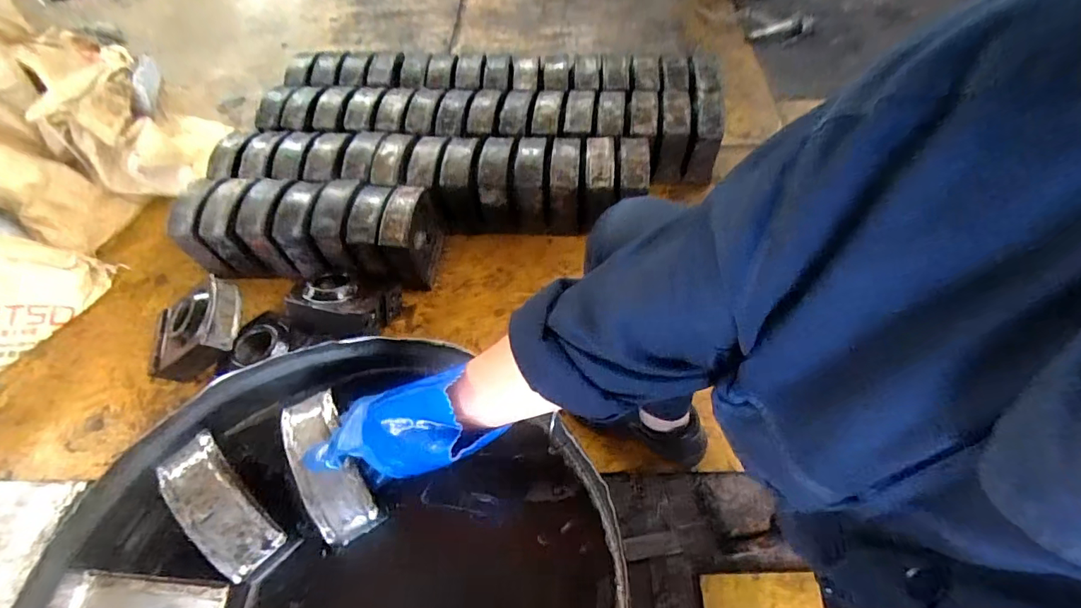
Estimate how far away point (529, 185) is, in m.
1.062
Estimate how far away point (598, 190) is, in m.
1.048
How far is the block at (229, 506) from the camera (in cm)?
48.0
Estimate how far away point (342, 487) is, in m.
0.485
